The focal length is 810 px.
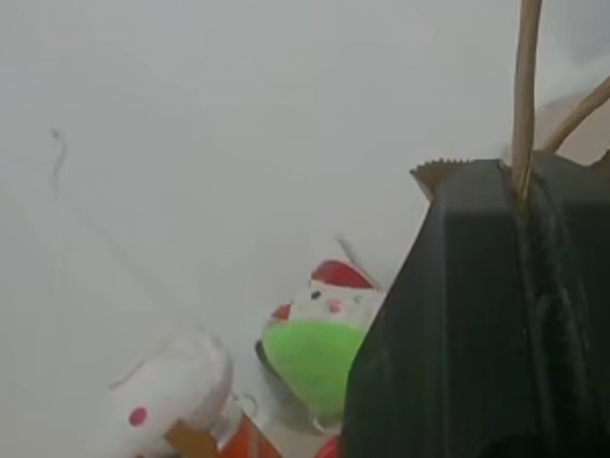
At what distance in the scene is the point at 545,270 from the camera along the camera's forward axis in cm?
7.0

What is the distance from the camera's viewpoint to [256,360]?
0.638m

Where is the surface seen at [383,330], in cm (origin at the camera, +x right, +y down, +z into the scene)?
(0.7, 0.9, 7.1)

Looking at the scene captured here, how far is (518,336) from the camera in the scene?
2.50 inches

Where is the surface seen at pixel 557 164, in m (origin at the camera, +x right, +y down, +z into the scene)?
(0.027, -0.007, 0.084)

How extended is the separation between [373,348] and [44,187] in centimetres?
56.2

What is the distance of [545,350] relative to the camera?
6.5 centimetres

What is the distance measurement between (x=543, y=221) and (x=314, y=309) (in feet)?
1.573

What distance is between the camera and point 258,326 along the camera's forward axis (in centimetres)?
64.8

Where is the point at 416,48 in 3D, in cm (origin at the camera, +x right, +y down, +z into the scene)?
(11.1, -18.2, 79.9)

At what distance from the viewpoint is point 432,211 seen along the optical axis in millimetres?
79

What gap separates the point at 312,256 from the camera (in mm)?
692

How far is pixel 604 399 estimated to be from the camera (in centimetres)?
5.9

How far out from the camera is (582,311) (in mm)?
64
